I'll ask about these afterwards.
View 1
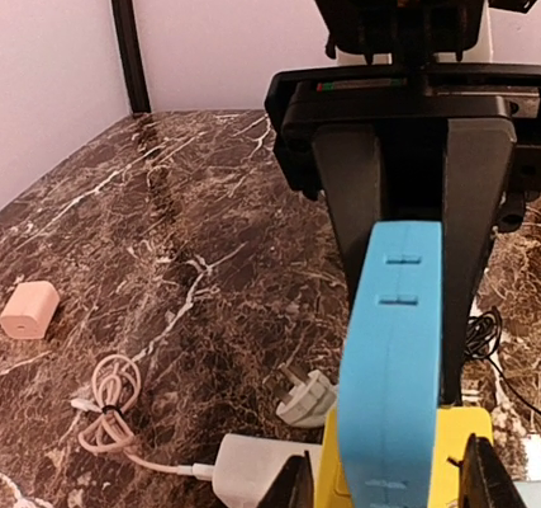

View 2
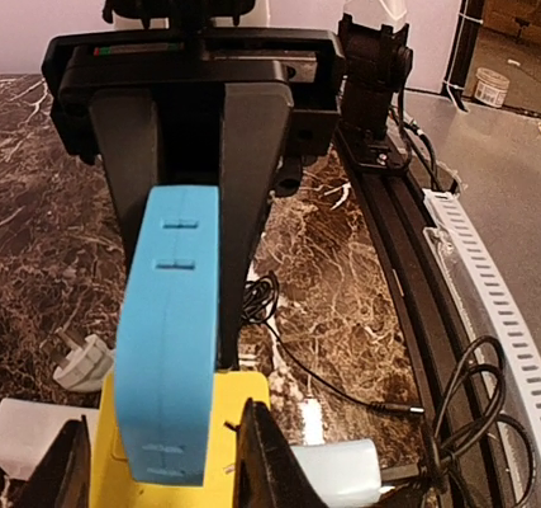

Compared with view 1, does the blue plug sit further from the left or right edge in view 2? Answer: Right.
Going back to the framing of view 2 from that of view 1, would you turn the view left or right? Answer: Right.
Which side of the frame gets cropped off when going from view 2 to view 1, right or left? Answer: Right.
